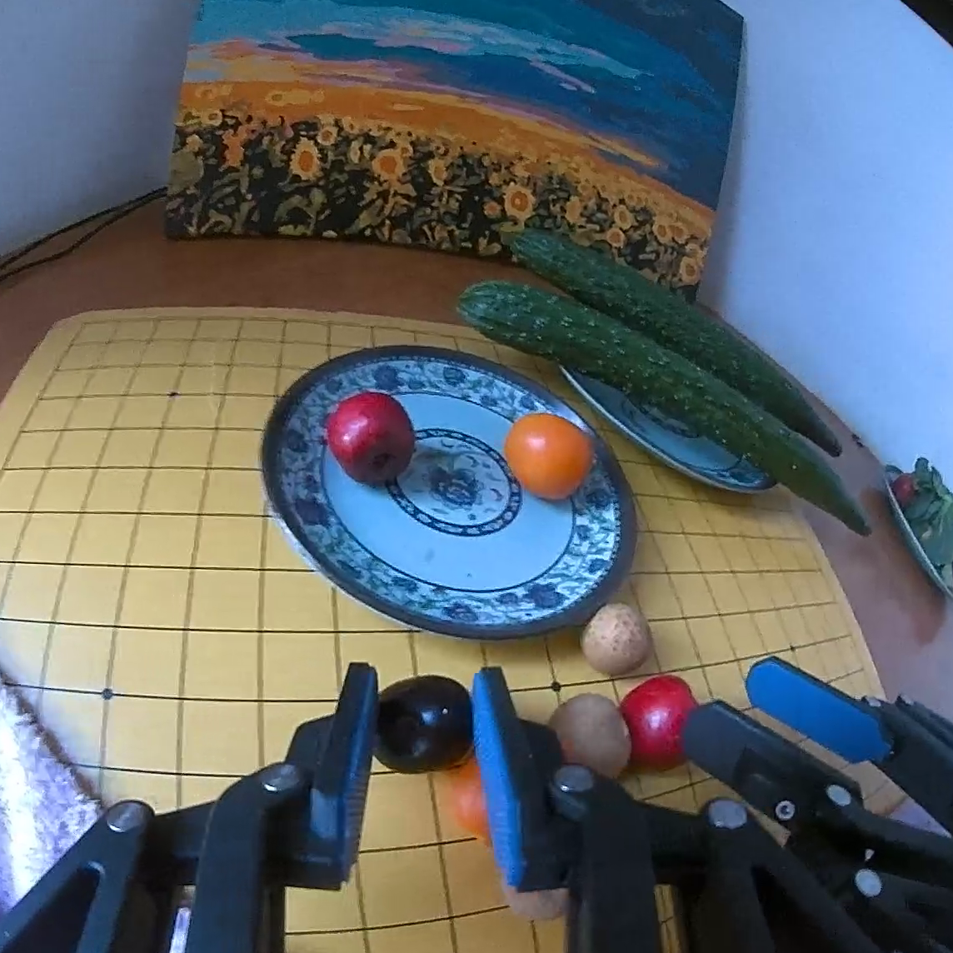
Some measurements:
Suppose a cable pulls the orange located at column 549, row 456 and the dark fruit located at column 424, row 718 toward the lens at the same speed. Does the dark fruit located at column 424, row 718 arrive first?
Yes.

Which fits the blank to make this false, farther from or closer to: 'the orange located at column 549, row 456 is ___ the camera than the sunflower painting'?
Farther from.

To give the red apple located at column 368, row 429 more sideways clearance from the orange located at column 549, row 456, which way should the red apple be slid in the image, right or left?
Left.

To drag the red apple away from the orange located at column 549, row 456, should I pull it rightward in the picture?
No.

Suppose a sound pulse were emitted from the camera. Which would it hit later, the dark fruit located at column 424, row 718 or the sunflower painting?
The sunflower painting.

